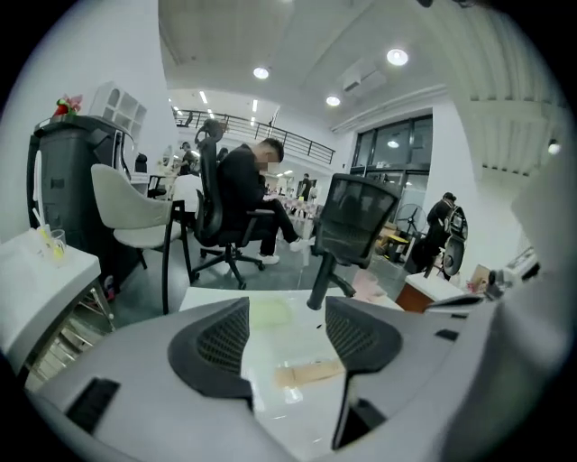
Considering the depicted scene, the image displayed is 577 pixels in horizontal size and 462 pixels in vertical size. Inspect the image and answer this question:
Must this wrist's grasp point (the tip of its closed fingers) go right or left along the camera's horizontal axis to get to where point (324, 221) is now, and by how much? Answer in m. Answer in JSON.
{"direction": "right", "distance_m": 0.258}

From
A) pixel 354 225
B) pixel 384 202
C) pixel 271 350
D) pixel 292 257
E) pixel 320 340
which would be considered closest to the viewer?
pixel 271 350

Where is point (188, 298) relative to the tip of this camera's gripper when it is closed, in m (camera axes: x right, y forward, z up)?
(-0.253, 0.166, -0.113)

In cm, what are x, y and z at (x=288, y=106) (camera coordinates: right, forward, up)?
(2.3, 464.6, 534.9)

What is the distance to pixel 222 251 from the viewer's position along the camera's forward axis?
46.18 inches

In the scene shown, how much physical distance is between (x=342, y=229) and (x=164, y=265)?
1.13 m

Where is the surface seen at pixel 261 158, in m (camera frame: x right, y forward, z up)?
(-0.175, 0.860, 0.501)

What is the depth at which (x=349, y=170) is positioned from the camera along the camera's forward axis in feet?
16.80

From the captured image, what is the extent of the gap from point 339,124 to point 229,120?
462.7 cm

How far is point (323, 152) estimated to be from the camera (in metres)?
5.64

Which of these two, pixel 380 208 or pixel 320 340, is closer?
pixel 320 340

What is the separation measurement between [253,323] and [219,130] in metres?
0.97

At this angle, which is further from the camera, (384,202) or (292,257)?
(292,257)

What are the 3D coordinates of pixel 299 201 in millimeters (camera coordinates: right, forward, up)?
(194, 2122, 471)

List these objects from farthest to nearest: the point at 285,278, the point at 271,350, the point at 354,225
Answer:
the point at 285,278 → the point at 354,225 → the point at 271,350

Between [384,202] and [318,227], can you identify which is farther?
[318,227]

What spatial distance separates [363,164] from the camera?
462.1cm

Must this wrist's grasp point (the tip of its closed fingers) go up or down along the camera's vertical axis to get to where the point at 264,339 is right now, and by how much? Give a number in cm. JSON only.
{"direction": "down", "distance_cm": 17.4}

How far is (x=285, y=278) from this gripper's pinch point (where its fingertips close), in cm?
125.2

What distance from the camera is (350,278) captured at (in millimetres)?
1560

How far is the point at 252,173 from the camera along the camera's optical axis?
776 mm

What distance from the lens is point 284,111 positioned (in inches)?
187.50

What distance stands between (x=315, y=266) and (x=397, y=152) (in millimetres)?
4781

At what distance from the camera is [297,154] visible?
5.38m

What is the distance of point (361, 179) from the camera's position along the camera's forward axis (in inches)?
29.14

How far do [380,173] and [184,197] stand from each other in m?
5.43

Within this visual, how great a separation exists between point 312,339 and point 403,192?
4782 mm
